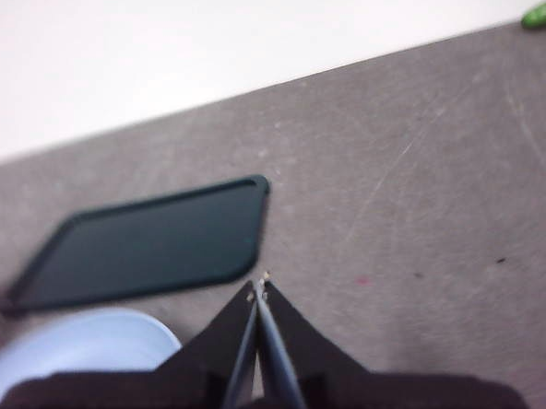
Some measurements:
- For alignment with the plate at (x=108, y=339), would you move the gripper left or right?
- Left.
- From the wrist camera's point of view, how high or low is the plate relative to the gripper's aim in centimetres? A rough figure will do. Write numbers in words.
- Fourteen centimetres down.
- How much approach distance remains between the fingertips and the plate in centimetres? A rough figure will do. Write numbers in words.
- Sixteen centimetres.
